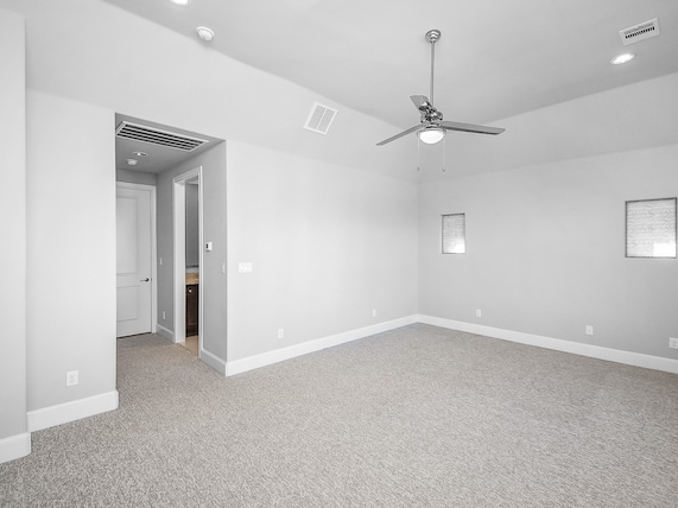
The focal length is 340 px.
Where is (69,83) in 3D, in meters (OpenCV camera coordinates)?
(-2.12, -1.35, 2.80)

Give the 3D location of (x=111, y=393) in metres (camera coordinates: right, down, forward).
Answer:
(-1.99, 1.22, 3.09)

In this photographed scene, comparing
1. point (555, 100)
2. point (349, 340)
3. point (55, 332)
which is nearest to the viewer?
point (55, 332)

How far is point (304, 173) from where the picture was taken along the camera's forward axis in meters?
4.63

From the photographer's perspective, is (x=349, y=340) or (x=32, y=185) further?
(x=349, y=340)

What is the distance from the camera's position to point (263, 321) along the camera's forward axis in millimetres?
4214

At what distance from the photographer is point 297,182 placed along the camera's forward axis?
455 centimetres

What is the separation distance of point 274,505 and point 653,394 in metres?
3.65

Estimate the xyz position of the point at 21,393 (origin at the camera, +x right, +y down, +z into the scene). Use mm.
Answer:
(-2140, 945, 2411)

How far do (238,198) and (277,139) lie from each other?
86 cm

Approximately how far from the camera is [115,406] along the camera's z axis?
10.2ft

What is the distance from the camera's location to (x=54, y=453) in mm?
2443

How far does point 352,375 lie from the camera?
12.6ft

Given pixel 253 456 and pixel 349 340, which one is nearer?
pixel 253 456

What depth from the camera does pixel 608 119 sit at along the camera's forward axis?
3772mm

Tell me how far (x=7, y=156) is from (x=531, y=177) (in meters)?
5.64

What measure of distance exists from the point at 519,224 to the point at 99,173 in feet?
17.1

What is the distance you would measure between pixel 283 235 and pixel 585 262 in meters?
4.03

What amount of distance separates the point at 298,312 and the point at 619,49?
167 inches

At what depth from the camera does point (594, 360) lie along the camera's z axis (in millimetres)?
4243

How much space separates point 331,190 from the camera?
499cm

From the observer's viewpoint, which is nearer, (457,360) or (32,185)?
(32,185)

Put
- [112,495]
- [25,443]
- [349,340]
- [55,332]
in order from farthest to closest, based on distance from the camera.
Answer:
1. [349,340]
2. [55,332]
3. [25,443]
4. [112,495]
